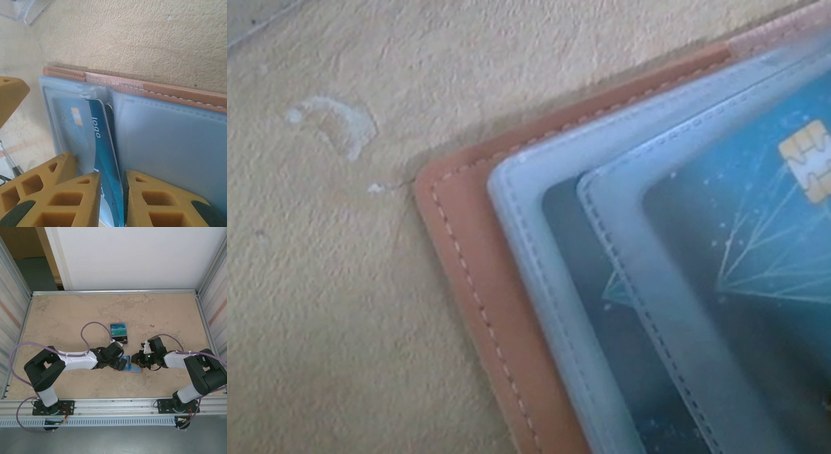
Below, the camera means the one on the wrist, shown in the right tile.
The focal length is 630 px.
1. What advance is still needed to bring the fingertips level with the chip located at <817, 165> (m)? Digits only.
0.017
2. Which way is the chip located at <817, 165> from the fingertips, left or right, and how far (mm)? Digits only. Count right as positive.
46
